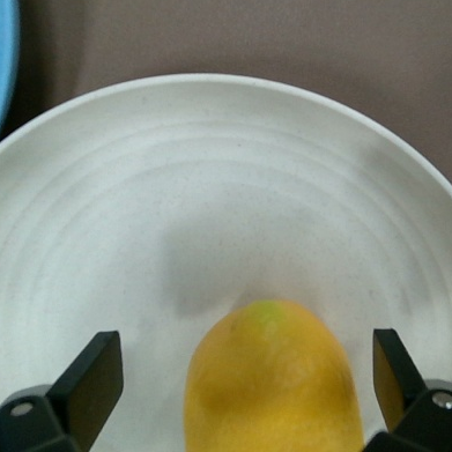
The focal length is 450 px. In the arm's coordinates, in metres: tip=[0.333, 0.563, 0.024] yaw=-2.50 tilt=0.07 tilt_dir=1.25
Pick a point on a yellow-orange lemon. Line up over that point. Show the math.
Yellow-orange lemon: pixel (274, 387)
Going straight down, the gripper lands at: (247, 339)
Offset right in the picture ≈ 0.011 m
Offset up in the picture ≈ -0.002 m
Picture right, in the arm's axes = (cos(yaw), sin(yaw)) = (cos(-2.50), sin(-2.50)) = (-0.801, -0.598)
Picture up, in the arm's axes = (-sin(yaw), cos(yaw)) = (0.598, -0.801)
Move = offset right · picture right + offset up · picture up = 0.011 · (-0.801, -0.598) + (-0.002) · (0.598, -0.801) = (-0.010, -0.005) m
Goal = tip + move = (0.333, 0.563) + (-0.010, -0.005) = (0.323, 0.558) m
Distance to move = √((-0.010)² + (-0.005)²) = 0.011 m
Lined up before moving (within 0.02 m)? 0.011 < 0.02, so yes
